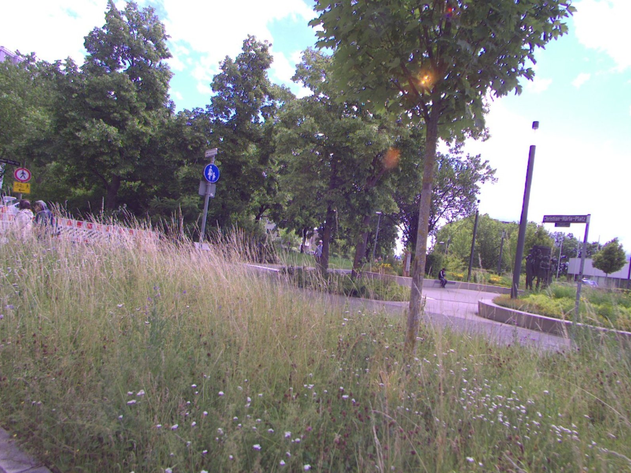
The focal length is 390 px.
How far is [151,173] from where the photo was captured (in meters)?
20.2

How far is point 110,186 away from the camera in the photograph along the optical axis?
26112mm

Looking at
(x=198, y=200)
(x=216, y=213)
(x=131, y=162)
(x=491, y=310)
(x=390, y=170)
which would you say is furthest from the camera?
(x=216, y=213)

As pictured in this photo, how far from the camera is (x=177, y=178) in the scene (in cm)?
2288

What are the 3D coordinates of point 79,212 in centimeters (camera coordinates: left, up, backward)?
(1284, 127, -2213)

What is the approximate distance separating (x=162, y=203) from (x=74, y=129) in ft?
16.0

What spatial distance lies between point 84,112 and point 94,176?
11.7ft

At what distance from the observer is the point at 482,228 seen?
2886 inches

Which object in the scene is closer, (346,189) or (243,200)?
(346,189)

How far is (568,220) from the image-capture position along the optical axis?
9.46 m

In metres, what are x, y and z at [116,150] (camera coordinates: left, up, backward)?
(9.14, 3.78, -18.59)

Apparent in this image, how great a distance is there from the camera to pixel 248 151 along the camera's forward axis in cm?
2520

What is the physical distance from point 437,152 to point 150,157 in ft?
62.5

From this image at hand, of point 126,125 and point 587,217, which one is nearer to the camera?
point 587,217

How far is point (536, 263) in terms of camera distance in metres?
22.0

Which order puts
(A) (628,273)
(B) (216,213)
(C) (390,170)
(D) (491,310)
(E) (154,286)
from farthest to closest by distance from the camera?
1. (A) (628,273)
2. (B) (216,213)
3. (C) (390,170)
4. (D) (491,310)
5. (E) (154,286)

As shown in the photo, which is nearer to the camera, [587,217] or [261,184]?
[587,217]

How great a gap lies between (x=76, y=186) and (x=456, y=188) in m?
24.2

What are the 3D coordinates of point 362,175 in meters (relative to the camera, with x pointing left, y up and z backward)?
(-1.72, 2.13, -14.10)

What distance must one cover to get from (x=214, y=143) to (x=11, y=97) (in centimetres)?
2337

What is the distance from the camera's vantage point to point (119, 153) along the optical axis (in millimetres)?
19538

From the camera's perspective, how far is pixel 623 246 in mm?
31940

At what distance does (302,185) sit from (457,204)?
20570 millimetres
